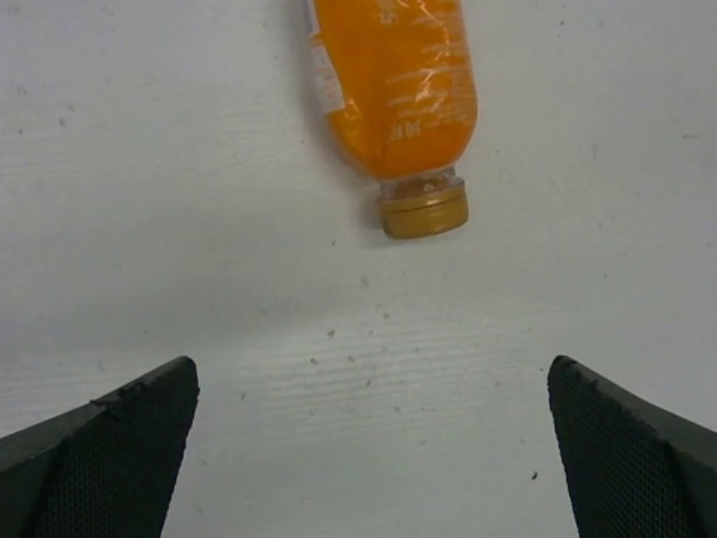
Who's farther from the camera here, the spot at <445, 24> or the spot at <489, 169>?
spot at <489, 169>
From the spot at <551, 87>, how far is the spot at <320, 236>? I need it in cm. A rough figure will do.
14
how far is it the spot at <289, 452> to the spot at <371, 372>
I need it in cm. A rough figure will do.
5
Tell me the distance between the spot at <445, 24> and the spot at <283, 395>. I need it in cm. A rough figure will do.
17
How far is the spot at <320, 236> from me, looking through this camera? I need it in cm. A rough figure will do.
27
what is distance of the spot at <551, 87> to the camera
I need it in cm. A rough figure will do.
30
Report the depth value at the spot at <283, 395>. I need it in cm. A rough figure will do.
27
Compute the depth of the spot at <371, 372> in camera coordinates. I need it in cm. A rough figure will do.
28
